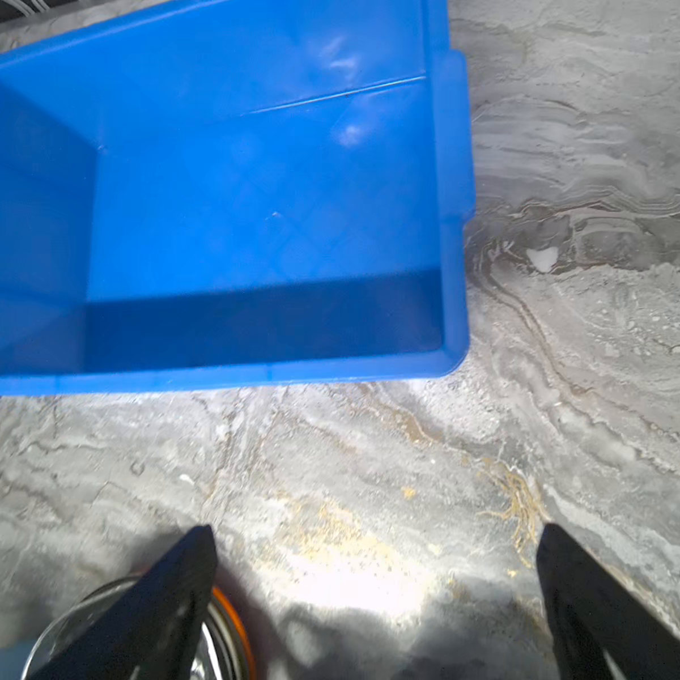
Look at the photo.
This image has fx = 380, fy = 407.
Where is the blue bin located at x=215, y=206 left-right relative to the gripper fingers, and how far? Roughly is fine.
14 centimetres left
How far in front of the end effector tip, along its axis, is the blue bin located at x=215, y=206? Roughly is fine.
about 29 centimetres
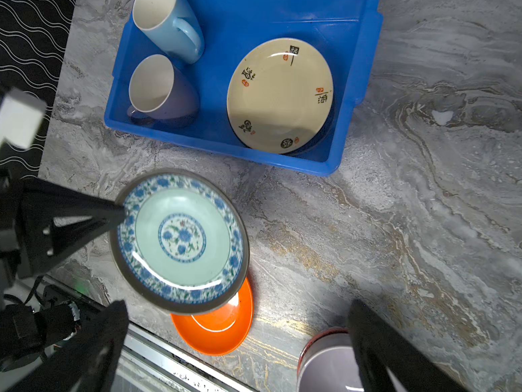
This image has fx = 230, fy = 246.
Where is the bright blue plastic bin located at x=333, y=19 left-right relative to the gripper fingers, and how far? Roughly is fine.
15 centimetres right
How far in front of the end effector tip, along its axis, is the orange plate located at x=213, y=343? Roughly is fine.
about 15 centimetres
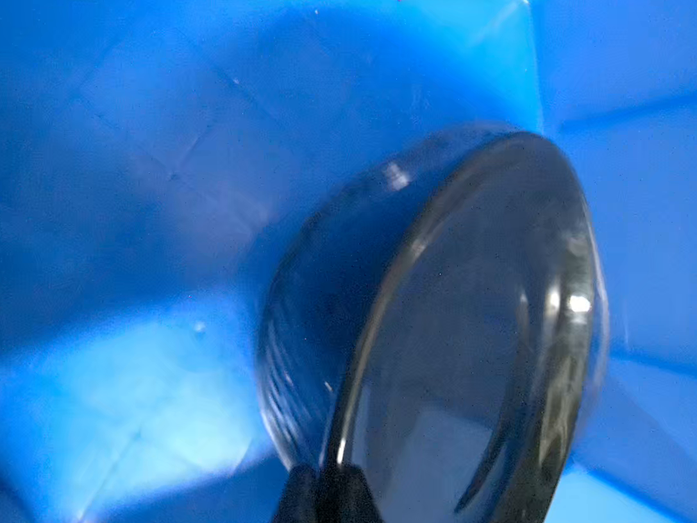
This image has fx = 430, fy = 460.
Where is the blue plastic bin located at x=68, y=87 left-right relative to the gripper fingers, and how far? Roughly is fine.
8 centimetres left
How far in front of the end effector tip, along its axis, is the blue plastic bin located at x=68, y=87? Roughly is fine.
about 8 centimetres
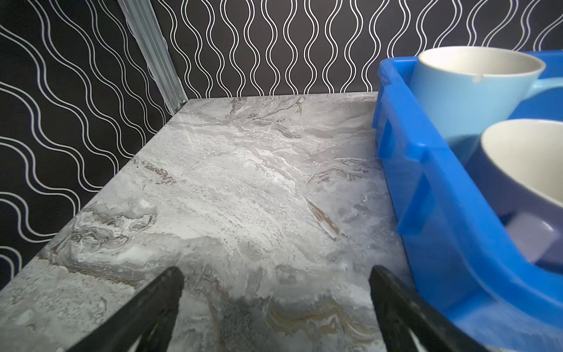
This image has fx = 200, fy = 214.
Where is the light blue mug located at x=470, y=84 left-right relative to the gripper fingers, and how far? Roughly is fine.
15 centimetres right
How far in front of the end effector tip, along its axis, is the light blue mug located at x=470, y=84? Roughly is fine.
about 10 centimetres
